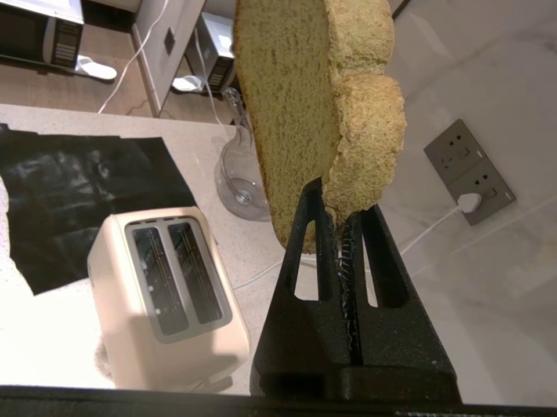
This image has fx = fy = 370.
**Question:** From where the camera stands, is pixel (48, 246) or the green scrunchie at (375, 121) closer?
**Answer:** I can't answer that: there isn't a green scrunchie in the photo.

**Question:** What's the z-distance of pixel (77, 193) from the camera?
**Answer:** That's 58.9 cm.

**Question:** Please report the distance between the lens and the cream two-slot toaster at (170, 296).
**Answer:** Close to 41.7 cm.

